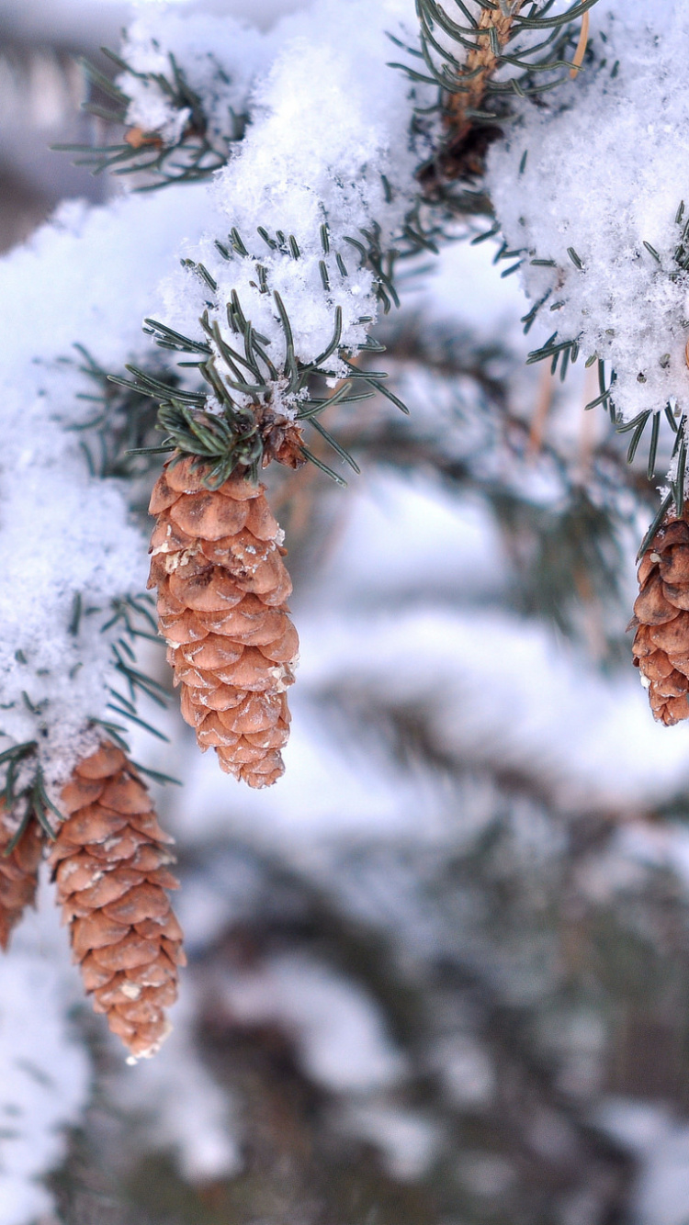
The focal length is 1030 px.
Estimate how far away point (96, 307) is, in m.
0.23
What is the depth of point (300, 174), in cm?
18.3
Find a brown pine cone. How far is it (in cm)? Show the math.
Pixel: (224, 616)
Edge pixels: (187, 459), (256, 785)
Apparent size = √((256 − 187)² + (785 − 459)²) = 333 px
True size ≈ 5.4 cm
Depth = focal length × true size / apparent size = 1030 × 5.4 / 333 = 16.7 cm
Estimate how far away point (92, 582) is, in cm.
21.0
